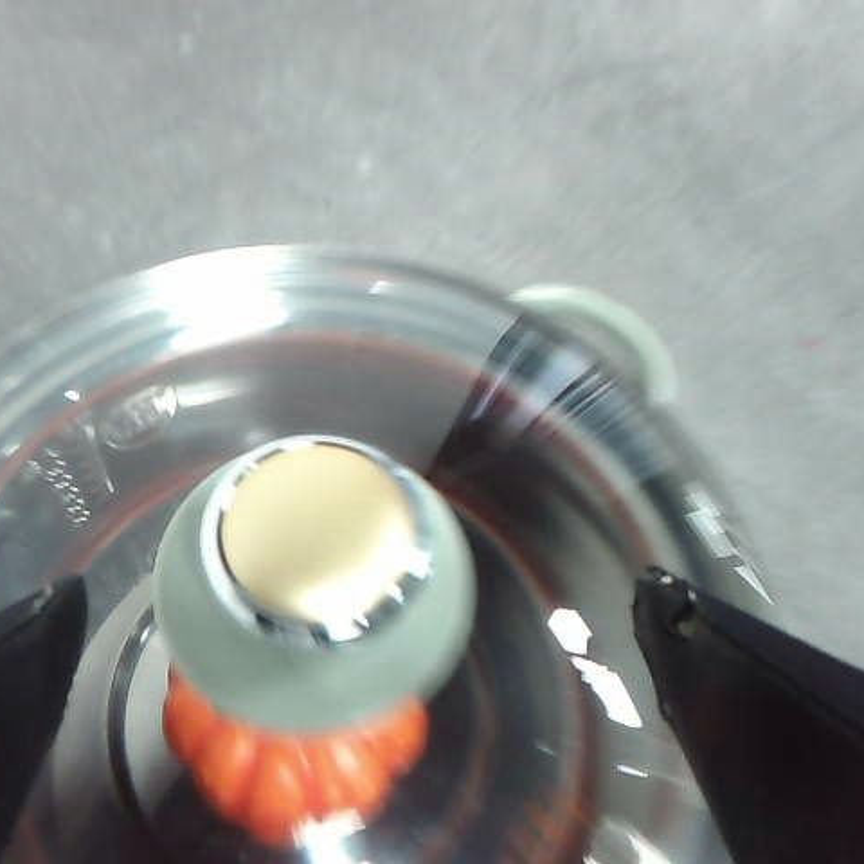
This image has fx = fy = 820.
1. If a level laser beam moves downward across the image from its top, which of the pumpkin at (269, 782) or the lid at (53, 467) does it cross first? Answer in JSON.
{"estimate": "the lid"}
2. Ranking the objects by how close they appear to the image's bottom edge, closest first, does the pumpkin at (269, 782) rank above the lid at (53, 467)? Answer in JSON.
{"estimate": "yes"}
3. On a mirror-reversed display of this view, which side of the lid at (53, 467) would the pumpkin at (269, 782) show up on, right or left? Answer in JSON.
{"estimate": "left"}
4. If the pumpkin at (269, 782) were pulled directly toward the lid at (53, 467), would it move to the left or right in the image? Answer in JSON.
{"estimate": "left"}
